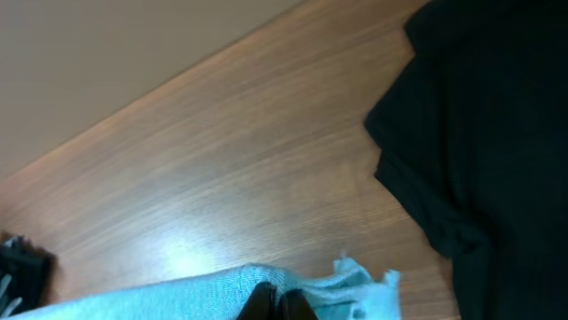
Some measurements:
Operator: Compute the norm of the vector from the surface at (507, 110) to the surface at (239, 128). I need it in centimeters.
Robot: approx 37.5 cm
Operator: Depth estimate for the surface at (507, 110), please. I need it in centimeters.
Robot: It's about 42.5 cm away.
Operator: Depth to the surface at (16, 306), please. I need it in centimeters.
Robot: Depth: 62.1 cm.
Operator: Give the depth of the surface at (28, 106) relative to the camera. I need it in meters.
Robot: Maybe 0.629 m.
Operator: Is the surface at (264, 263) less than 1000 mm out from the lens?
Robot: Yes
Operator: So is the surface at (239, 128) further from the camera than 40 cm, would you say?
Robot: Yes
